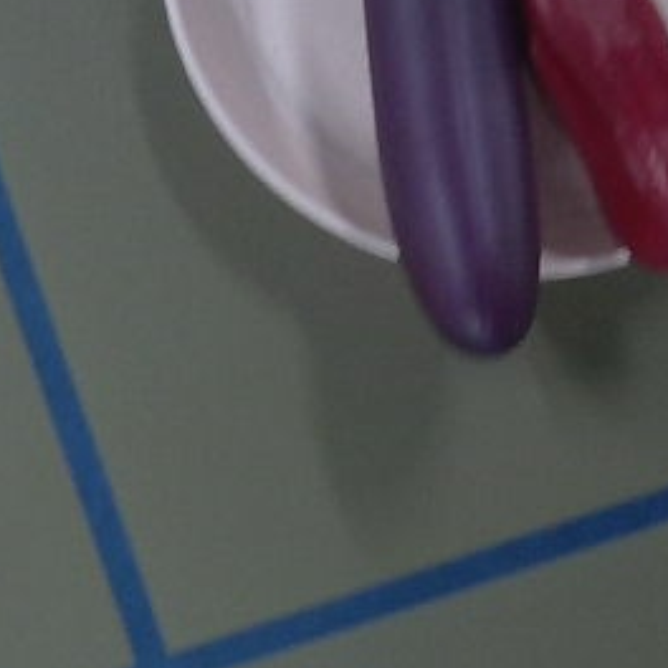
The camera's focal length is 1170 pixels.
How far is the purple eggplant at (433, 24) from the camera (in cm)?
31.4
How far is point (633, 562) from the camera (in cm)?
34.5
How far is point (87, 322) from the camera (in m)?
0.35
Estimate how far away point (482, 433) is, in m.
0.35
